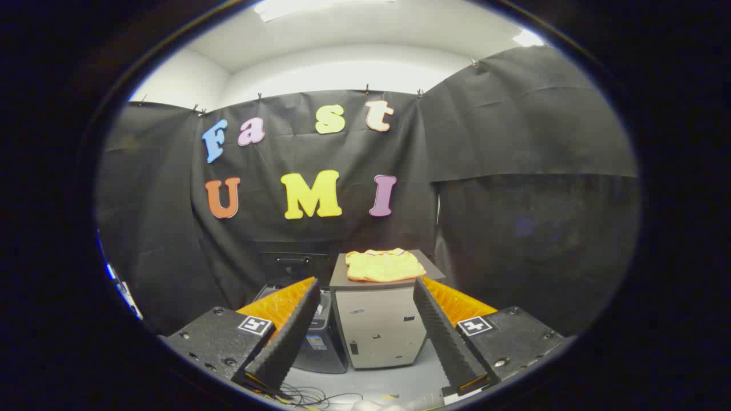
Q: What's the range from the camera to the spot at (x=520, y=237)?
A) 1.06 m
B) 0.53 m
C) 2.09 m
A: B
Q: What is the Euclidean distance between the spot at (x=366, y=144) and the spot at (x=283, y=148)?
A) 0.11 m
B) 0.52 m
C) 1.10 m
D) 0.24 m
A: B
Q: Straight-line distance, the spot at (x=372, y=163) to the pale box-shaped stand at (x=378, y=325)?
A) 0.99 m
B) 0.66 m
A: A
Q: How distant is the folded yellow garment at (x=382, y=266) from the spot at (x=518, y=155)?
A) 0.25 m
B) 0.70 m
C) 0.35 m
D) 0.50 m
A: B
